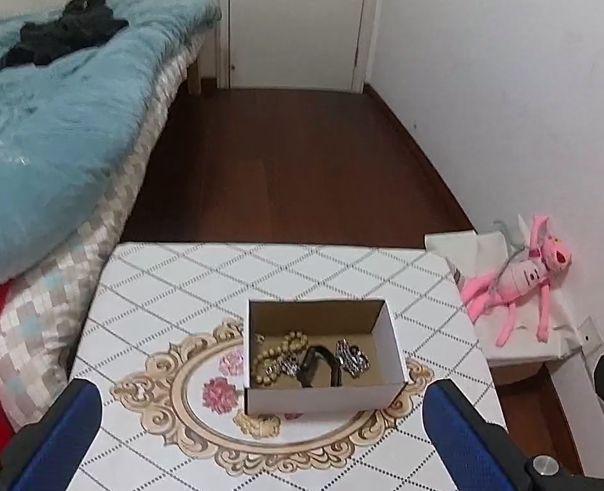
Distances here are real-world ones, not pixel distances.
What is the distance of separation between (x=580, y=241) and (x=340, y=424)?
0.803m

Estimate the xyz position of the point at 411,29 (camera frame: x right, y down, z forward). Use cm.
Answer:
(55.9, -105.9, 167.2)

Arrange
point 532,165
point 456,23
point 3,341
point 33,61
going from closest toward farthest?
point 3,341 < point 532,165 < point 33,61 < point 456,23

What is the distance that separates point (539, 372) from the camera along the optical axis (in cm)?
93.0

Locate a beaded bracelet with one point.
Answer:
(280, 348)

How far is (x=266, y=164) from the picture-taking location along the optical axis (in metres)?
1.641

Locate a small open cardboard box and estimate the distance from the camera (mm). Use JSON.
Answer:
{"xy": [324, 399], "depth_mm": 402}

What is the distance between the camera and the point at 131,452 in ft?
1.180

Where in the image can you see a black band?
(321,367)

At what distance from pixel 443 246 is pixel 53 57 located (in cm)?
148.0

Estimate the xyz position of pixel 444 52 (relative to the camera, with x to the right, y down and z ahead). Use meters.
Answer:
(0.604, -0.796, 1.409)

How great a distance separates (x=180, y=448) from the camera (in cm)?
37.4

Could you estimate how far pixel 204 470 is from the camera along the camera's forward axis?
0.361 m

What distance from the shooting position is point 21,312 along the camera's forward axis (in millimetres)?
428

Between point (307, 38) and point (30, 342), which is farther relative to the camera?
point (307, 38)

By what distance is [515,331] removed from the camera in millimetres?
864

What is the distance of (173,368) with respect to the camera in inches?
17.68

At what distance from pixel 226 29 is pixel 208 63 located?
0.803ft

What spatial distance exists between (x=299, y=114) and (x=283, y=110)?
97 mm

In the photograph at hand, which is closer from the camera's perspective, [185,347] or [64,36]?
[185,347]
